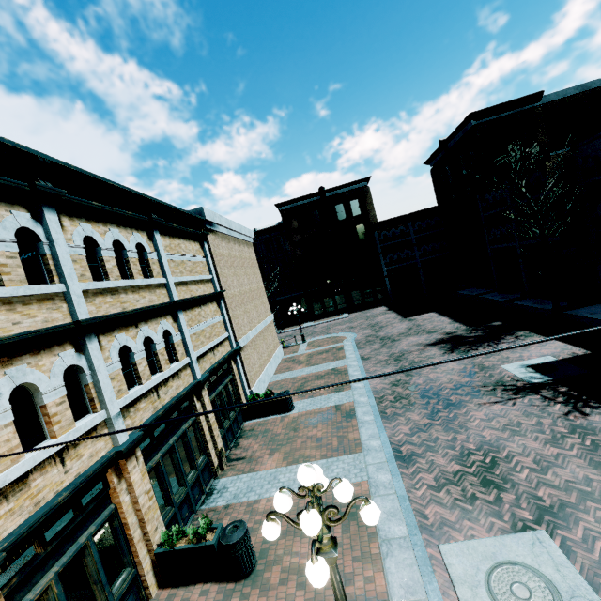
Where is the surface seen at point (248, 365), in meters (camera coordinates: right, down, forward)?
(-2.82, 3.53, 16.25)

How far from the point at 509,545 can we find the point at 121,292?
407 inches

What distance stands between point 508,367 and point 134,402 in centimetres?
1417

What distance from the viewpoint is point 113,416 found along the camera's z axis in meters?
6.54

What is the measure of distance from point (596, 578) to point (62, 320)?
10674 mm

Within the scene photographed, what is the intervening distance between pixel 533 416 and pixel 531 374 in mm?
3206

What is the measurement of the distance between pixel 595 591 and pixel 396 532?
3192 millimetres

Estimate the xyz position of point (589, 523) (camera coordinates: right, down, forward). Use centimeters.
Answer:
(565, 436, 588)

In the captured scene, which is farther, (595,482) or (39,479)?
(595,482)

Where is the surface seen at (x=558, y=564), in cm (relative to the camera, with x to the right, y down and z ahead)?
(455, 467, 531)

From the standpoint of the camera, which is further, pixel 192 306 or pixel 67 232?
pixel 192 306

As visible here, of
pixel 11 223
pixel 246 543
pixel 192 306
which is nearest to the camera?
pixel 11 223

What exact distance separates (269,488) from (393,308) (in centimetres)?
2690

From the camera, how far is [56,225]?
633cm

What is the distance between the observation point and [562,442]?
805cm

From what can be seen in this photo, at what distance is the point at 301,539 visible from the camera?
7059 millimetres

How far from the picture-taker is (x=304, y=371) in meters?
19.2

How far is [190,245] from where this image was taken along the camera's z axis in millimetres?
12781

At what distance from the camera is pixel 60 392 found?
5.67 meters

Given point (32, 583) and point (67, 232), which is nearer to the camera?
point (32, 583)

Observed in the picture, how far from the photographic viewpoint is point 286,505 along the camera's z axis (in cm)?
365

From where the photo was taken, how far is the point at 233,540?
6391 millimetres

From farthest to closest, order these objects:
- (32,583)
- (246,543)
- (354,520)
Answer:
(354,520) → (246,543) → (32,583)
